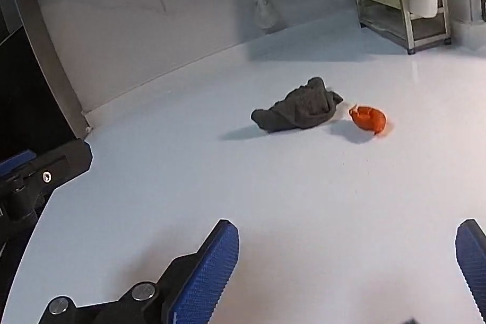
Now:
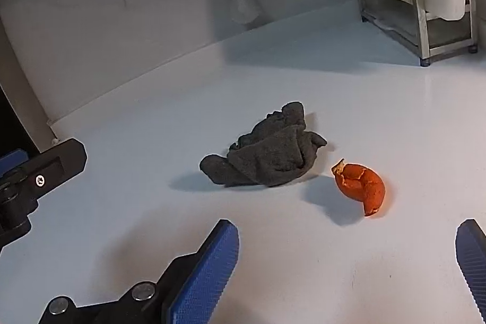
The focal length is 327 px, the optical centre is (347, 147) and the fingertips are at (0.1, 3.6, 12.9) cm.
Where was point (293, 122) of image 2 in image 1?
[319, 86]
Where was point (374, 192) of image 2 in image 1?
[379, 119]
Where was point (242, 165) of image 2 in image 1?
[285, 111]
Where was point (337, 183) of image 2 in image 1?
[353, 120]
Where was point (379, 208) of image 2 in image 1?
[383, 132]
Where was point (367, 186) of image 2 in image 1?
[374, 116]
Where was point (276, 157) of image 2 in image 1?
[310, 105]
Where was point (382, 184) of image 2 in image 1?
[384, 116]
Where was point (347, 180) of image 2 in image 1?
[360, 114]
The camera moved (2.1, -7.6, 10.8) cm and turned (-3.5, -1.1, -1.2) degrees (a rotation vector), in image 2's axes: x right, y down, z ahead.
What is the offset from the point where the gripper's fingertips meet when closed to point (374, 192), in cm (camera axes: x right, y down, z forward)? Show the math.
In image 1: (379, 119)
Lens distortion: small
Corrected for the turn = (379, 119) rotated by (3.5, 1.1, 1.2) degrees = (386, 99)
Parallax in y = 99 − 192 = -93 px
Pixels from centre = 99 − 147 = -48 px
Depth = (focal length × move down − pixels from centre × move ahead) / parallax = (327 × (-7.6) − (-48) × 10.8) / (-93) = (-2485.2 − (-518.4)) / (-93) = -1966.8 / (-93) = 21.1 cm
Right of the camera = (x − centre x) × depth / focal length = (374 − 347) × 21.1 / 327 = 1.7 cm
Down from the camera = (y − centre y) × depth / focal length = (192 − 147) × 21.1 / 327 = 2.9 cm
From the fingertips = (right, down, depth) − fingertips = (1.7, 2.9, 21.1) − (0.1, 3.6, 12.9) = (1.6, -0.7, 8.2) cm
Between the fingers? no
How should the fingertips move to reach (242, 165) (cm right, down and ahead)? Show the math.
In image 1: (285, 111)
Lens distortion: small
Corrected for the turn = (285, 111) rotated by (3.5, 1.1, 1.2) degrees = (292, 90)
Parallax in y = 90 − 165 = -75 px
Pixels from centre = 90 − 147 = -57 px
Depth = (focal length × move down − pixels from centre × move ahead) / parallax = (327 × (-7.6) − (-57) × 10.8) / (-75) = (-2485.2 − (-615.6)) / (-75) = -1869.6 / (-75) = 24.9 cm
Right of the camera ≈ -8.3 cm
Down from the camera ≈ 1.5 cm
From the fingertips = (right, down, depth) − fingertips = (-8.3, 1.5, 24.9) − (0.1, 3.6, 12.9) = (-8.4, -2.1, 12.0) cm
Between the fingers? no
